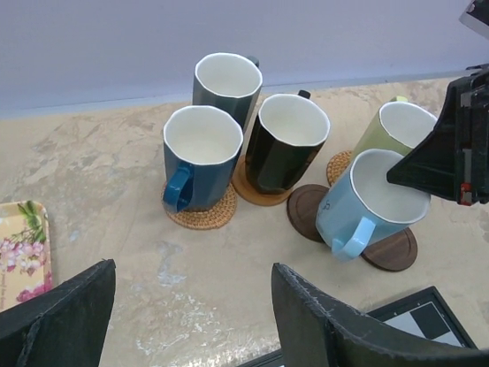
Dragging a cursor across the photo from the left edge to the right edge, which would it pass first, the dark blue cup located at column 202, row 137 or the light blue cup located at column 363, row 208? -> The dark blue cup
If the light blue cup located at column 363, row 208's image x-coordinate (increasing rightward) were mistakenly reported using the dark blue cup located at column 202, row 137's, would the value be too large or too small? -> Too small
